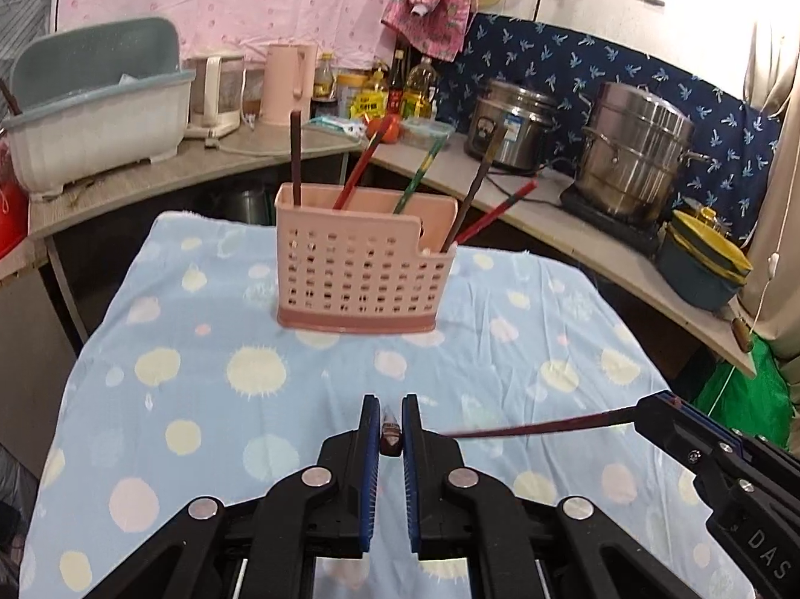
the pink perforated utensil basket @ (x=357, y=269) span across - 18.0 cm.
the pink perforated utensil basket @ (x=357, y=269) z distance from camera - 37.1 cm.
viewer distance to the dark red chopstick @ (x=528, y=187) - 32.3 cm.
